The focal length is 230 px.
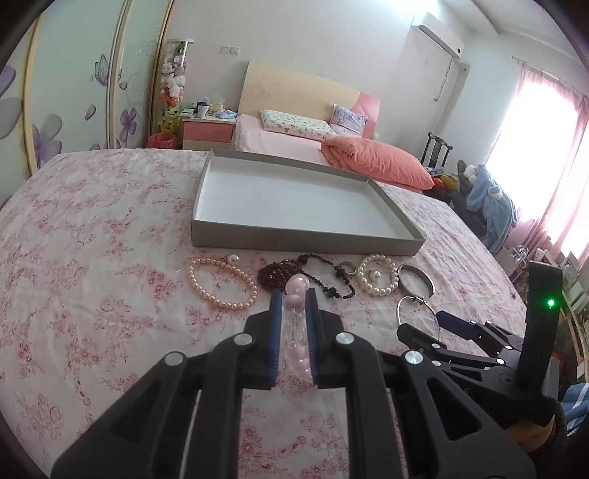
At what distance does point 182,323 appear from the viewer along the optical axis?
157 mm

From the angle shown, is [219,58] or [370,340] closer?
[370,340]

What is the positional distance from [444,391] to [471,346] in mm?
272

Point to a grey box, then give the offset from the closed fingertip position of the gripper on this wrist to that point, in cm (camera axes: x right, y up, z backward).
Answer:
(258, 236), offset (-3.6, 3.9, -9.7)

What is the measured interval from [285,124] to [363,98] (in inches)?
41.52

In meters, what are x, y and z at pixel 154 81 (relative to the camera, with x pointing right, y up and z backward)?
(-1.259, 1.431, -1.363)

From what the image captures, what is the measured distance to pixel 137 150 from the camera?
355 mm

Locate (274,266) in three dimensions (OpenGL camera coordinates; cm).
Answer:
(-1.9, -2.7, -22.6)

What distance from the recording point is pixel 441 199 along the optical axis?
203.8 centimetres

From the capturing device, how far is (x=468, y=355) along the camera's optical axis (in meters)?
0.11

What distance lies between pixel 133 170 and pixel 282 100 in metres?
1.97

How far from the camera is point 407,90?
201.9 cm

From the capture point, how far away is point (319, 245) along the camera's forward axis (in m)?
0.26

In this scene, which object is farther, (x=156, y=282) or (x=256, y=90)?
(x=256, y=90)

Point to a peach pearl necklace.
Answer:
(221, 283)

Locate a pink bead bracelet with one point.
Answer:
(295,305)

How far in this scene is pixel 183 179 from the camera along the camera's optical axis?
312 millimetres

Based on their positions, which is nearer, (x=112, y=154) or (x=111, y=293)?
(x=111, y=293)

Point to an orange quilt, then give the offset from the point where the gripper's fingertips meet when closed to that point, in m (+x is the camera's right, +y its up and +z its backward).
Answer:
[379,162], offset (0.501, 0.489, -1.071)

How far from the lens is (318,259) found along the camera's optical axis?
260 millimetres

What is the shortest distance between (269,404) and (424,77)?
323.1 cm
